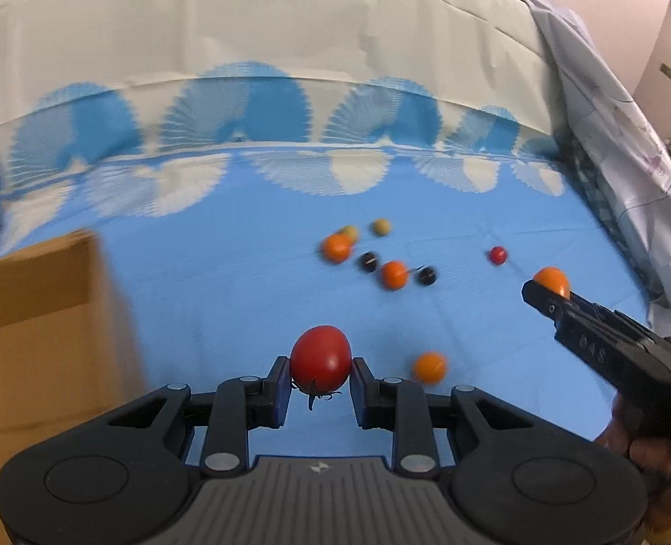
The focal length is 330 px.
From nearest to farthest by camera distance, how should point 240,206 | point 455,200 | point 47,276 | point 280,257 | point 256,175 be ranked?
1. point 47,276
2. point 280,257
3. point 240,206
4. point 256,175
5. point 455,200

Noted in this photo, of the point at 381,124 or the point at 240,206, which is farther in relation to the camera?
the point at 381,124

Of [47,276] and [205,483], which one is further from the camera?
[47,276]

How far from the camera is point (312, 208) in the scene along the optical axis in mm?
504

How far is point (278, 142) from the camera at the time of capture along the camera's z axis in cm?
57.4

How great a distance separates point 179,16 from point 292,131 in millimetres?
300

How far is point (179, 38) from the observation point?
1.243 feet

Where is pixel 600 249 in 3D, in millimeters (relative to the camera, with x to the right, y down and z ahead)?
(679, -65, 648)

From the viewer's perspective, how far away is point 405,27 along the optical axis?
0.493 metres

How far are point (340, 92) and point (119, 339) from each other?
1.759ft

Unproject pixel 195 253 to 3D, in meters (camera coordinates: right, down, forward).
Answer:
(-0.184, -0.026, 0.413)

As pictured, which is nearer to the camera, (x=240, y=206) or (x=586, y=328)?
(x=586, y=328)

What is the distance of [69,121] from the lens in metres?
0.371

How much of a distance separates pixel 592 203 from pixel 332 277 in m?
0.850

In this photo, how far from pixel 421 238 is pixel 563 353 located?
302mm

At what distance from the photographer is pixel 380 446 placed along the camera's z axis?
12.22 inches

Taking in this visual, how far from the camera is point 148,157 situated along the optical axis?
1.584ft

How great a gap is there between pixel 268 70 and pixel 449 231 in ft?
1.339

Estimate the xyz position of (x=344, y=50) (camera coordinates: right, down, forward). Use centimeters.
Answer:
(1.9, -39.6, 49.8)

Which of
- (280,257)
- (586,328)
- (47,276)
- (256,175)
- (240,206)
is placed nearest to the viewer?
(586,328)

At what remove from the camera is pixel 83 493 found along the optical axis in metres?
0.037

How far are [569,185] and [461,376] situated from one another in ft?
2.607

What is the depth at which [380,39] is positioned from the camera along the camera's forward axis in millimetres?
500
